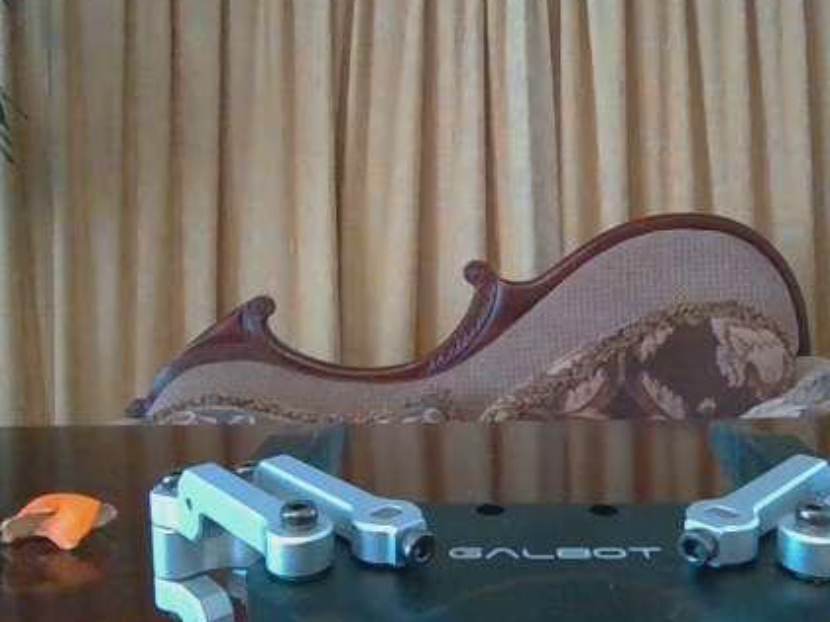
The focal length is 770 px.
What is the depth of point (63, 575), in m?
0.404
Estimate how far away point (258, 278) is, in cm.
253.2
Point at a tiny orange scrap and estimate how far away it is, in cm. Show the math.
Pixel: (58, 520)
Edge pixels: (59, 493), (59, 550)
Size in the image = 550 - 493 = 57 px
Real size ≈ 3.2 cm
Distance = focal length · real size / size in the image = 770 · 3.2 / 57 = 43.2 cm
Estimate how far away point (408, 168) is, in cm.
250.0
